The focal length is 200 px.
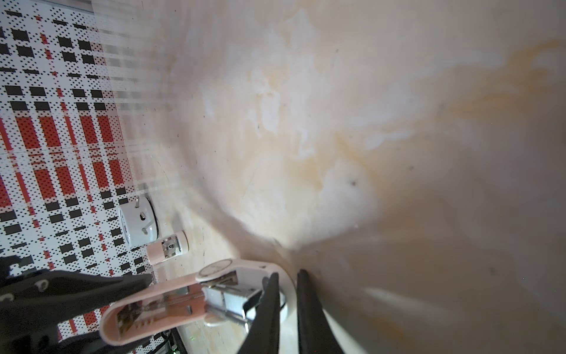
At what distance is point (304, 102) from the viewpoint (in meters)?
0.074

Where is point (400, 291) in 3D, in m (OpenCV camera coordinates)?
(0.036, 0.035, 0.063)

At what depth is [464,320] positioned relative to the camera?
2.06 inches

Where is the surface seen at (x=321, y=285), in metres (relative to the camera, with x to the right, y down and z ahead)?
(0.016, 0.047, 0.089)

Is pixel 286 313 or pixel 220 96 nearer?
pixel 286 313

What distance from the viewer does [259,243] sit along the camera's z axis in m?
0.120

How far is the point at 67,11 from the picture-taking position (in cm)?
49.4

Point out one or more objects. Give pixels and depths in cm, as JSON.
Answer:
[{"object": "staples", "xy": [232, 298], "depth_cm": 10.9}]

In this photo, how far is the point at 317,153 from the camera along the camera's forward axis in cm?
7.5

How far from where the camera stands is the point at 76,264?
1.805 ft

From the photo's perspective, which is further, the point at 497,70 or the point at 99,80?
the point at 99,80

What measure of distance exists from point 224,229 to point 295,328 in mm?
103

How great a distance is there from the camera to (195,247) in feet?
0.744

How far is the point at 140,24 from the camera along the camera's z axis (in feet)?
0.695

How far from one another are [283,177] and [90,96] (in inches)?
28.38

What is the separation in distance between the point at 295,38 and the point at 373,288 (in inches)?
3.49

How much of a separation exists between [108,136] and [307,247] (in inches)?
28.35
